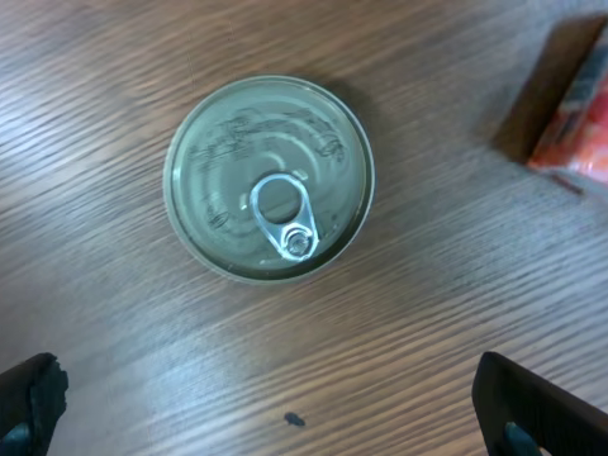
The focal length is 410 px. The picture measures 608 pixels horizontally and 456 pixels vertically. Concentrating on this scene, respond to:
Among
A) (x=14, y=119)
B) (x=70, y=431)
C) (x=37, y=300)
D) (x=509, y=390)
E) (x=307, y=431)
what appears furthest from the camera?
(x=307, y=431)

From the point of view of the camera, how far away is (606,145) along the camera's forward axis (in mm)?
172

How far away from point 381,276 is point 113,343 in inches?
5.26

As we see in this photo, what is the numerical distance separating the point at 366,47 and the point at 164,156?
0.095m

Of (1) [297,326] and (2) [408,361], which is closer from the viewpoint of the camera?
(1) [297,326]

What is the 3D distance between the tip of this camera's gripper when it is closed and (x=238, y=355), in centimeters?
11.5

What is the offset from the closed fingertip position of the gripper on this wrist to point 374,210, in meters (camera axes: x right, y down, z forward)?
(0.041, -0.042, 0.100)

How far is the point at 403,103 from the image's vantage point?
182 millimetres

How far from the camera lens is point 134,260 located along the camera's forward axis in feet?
0.584

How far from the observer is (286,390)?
0.216m

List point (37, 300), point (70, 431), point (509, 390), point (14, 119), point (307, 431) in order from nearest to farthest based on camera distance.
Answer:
1. point (509, 390)
2. point (14, 119)
3. point (37, 300)
4. point (70, 431)
5. point (307, 431)

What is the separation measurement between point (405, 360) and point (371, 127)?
0.412 feet

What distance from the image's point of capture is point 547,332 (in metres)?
0.240

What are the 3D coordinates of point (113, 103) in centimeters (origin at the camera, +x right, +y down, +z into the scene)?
(-7.6, -5.0, 15.7)

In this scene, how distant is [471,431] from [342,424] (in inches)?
3.23

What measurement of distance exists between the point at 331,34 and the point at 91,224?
0.128m

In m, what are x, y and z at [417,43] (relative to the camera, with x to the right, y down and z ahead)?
(0.047, -0.077, 0.176)

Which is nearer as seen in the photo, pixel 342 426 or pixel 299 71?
pixel 299 71

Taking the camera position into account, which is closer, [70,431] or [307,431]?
[70,431]

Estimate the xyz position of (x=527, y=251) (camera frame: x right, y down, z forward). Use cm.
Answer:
(11.4, 1.2, 22.0)

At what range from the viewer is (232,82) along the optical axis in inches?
6.44

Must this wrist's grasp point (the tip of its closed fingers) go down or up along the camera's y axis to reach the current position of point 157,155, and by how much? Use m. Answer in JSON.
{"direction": "up", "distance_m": 0.064}

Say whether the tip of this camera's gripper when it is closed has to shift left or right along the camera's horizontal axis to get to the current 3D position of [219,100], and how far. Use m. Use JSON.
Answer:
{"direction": "left", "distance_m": 0.023}

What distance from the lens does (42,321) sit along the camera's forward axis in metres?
0.177

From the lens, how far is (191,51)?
0.158 meters

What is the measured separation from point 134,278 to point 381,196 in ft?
0.390

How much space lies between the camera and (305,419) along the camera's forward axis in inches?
8.83
